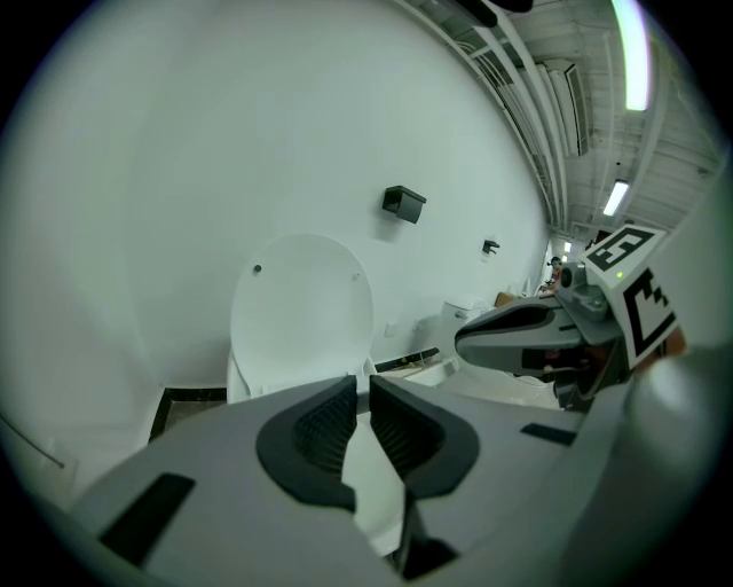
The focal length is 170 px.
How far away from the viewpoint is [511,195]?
1.366m

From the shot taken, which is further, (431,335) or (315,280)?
(431,335)

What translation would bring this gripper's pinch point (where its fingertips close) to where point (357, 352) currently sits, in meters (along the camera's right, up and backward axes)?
(-0.030, -0.125, -0.397)

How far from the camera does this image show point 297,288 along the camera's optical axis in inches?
15.90

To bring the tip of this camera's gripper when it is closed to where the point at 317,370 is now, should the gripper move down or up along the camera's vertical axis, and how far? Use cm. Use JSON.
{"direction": "down", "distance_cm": 16.5}

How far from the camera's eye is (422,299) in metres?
1.116

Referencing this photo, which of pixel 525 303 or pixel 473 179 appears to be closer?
pixel 525 303

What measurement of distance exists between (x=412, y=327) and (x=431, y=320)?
0.193 meters

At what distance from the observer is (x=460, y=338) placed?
0.147 metres

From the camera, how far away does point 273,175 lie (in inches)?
19.79

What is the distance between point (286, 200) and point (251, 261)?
35.7cm

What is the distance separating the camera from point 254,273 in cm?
34.4

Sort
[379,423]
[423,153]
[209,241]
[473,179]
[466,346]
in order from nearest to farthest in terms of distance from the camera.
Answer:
[379,423]
[466,346]
[209,241]
[423,153]
[473,179]

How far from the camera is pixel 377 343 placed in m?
1.053

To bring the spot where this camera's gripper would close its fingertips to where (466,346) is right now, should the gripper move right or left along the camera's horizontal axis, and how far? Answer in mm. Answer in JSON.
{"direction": "right", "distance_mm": 79}

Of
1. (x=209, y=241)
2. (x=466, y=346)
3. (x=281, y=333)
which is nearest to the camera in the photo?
(x=466, y=346)

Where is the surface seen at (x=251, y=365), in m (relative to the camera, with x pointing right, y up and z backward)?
(-0.272, -0.171, -0.352)

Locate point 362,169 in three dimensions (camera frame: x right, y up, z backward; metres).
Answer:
(-0.011, 0.532, -0.644)

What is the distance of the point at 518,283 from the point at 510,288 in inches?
17.67

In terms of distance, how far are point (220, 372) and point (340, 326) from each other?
67.9 cm

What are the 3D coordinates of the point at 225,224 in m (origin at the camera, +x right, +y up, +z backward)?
(-0.487, 0.242, -0.480)

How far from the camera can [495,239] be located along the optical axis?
4.622 feet

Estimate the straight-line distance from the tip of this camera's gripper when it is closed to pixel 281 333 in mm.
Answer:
360

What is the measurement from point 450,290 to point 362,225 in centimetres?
89.6

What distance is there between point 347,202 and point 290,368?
64.8 cm

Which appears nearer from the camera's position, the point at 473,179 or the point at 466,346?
the point at 466,346

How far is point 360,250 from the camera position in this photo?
0.781 metres
